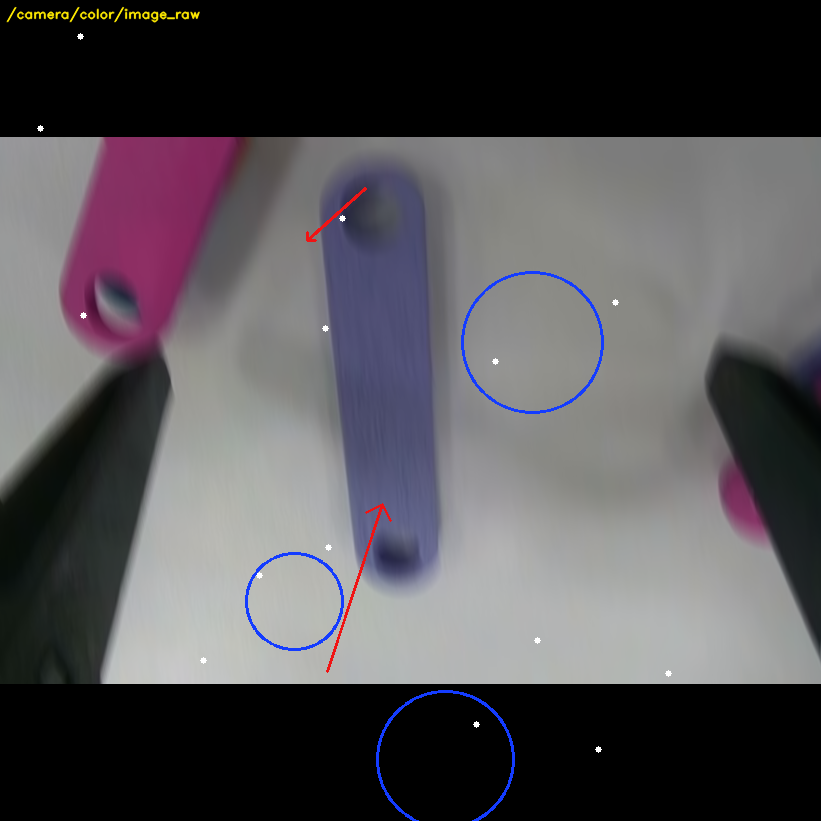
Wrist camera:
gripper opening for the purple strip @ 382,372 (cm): 1.9
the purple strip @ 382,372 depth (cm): 13.4
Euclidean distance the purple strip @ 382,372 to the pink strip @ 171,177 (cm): 5.0
